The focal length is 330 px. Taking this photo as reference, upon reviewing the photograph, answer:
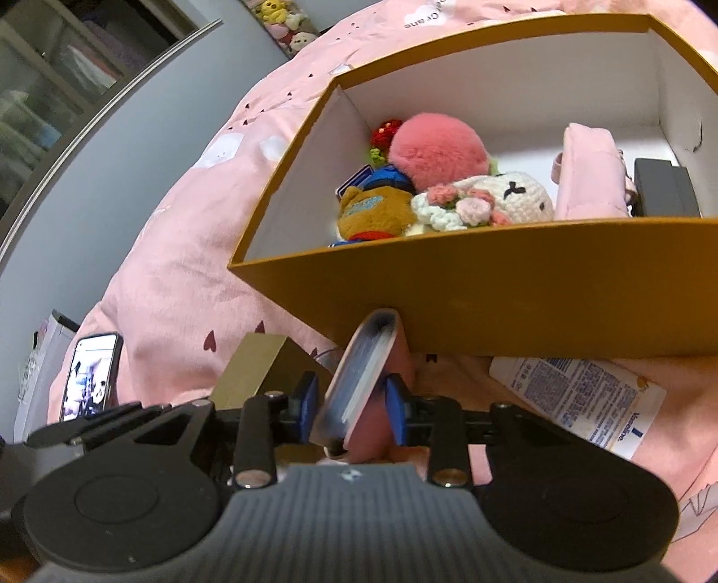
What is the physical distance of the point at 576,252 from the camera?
92mm

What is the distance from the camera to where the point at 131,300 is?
0.769ft

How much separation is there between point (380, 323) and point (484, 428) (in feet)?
0.269

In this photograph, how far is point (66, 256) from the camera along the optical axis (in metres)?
0.921

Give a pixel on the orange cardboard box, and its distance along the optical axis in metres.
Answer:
(494, 296), 0.132 metres

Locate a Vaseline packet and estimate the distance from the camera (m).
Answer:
[579,395], 0.155 m

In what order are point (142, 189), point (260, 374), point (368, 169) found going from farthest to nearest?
1. point (142, 189)
2. point (368, 169)
3. point (260, 374)

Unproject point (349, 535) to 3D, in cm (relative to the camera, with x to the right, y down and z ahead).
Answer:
(0.0, 3.4, 4.1)

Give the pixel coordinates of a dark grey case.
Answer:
[664,189]

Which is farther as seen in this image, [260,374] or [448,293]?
[260,374]

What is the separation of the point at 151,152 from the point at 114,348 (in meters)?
1.329

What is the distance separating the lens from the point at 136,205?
115.0 centimetres

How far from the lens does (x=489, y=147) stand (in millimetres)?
270

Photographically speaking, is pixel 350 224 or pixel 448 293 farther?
pixel 350 224

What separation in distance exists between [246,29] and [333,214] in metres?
2.109

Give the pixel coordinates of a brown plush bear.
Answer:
(373,215)

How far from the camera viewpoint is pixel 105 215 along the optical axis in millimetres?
1041

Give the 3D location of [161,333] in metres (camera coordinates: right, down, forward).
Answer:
(-0.141, 0.022, 0.220)

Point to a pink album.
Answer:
[364,381]

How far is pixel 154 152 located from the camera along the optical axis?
1.178m

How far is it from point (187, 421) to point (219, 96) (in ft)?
6.059

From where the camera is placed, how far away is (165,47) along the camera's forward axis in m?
1.336

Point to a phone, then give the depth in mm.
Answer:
(92, 377), 240 mm
